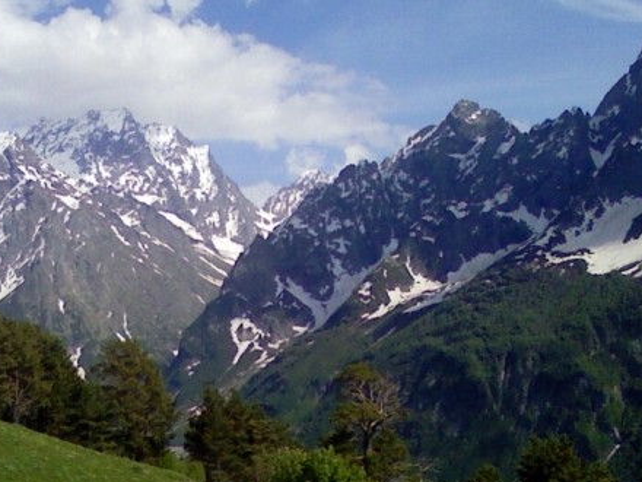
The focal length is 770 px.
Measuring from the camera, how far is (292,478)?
4090 cm

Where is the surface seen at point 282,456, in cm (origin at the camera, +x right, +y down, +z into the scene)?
(-219, 1211, 4261)

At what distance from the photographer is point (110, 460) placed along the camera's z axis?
58498 millimetres

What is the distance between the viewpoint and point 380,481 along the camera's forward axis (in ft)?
229

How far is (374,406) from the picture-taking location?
207 feet

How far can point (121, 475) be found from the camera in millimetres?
51664

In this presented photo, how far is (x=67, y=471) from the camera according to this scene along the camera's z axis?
45476 mm

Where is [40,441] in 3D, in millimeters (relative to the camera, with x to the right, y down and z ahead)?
(-20741, 14854, 54401)

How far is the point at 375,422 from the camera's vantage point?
6476 centimetres

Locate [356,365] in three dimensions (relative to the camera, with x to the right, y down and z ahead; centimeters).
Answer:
(294, 1074, 6607)

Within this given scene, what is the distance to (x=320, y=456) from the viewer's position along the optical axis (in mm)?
40660

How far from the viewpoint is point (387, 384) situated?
6706 centimetres
